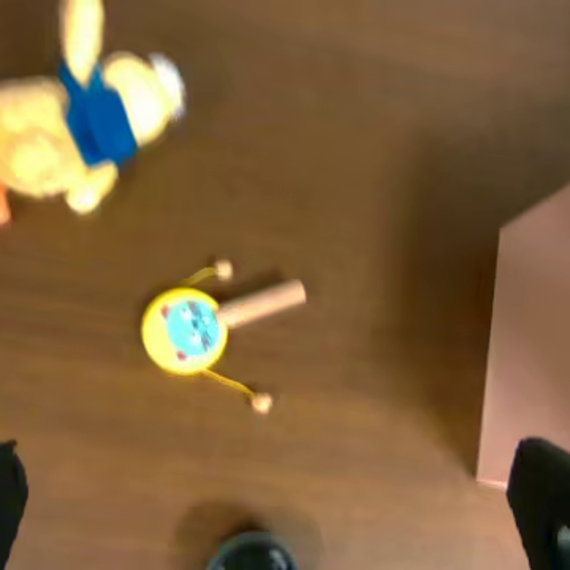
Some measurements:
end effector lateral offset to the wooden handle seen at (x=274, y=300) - Right: 0.3 centimetres.
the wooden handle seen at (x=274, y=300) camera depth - 32.3 centimetres.
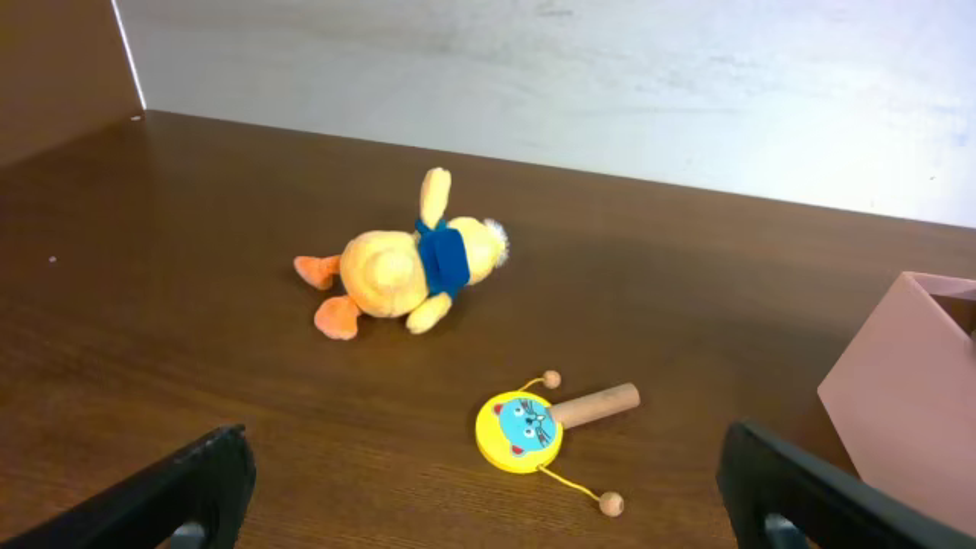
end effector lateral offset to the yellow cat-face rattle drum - Right: 1.8 centimetres.
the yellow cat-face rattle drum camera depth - 28.3 centimetres.
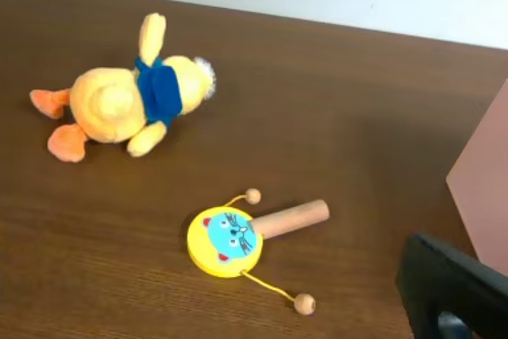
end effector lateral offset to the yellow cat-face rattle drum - Right: 1.8 centimetres.
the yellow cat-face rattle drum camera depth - 28.2 centimetres.
